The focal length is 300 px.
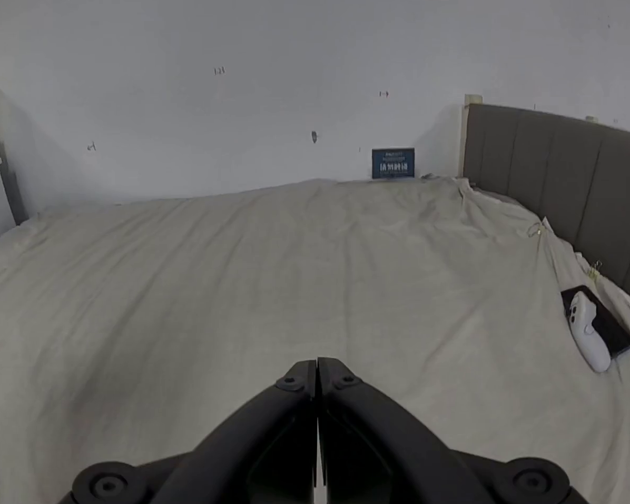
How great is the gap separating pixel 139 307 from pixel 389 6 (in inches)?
47.88

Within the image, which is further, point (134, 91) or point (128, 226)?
point (134, 91)

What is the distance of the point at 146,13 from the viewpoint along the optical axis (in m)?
0.79

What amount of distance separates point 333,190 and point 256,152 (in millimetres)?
355

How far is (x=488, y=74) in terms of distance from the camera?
3.092 ft

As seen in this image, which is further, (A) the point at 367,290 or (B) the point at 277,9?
(B) the point at 277,9

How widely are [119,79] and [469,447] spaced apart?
1.47 metres

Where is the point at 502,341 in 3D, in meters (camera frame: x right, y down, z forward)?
(0.271, 0.134, 0.369)

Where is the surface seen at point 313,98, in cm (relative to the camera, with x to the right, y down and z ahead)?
(-0.9, -56.2, 100.7)

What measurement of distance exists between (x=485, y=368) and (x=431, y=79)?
105.3 cm

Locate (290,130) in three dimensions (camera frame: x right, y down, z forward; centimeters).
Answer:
(-9.4, -45.5, 106.1)

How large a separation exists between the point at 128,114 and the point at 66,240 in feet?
1.87

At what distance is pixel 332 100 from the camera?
1012 millimetres

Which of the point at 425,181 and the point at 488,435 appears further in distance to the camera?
the point at 425,181

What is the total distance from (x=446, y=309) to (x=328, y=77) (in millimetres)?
913

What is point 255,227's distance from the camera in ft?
2.53

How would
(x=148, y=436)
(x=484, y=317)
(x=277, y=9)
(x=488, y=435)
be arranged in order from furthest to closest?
(x=277, y=9), (x=484, y=317), (x=148, y=436), (x=488, y=435)

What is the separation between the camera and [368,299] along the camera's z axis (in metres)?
0.49

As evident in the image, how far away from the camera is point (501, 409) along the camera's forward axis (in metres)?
0.28

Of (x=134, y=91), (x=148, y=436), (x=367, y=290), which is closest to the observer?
(x=148, y=436)

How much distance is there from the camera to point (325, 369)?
0.318ft

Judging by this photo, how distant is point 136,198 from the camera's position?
1159 mm

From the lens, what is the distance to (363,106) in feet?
3.36
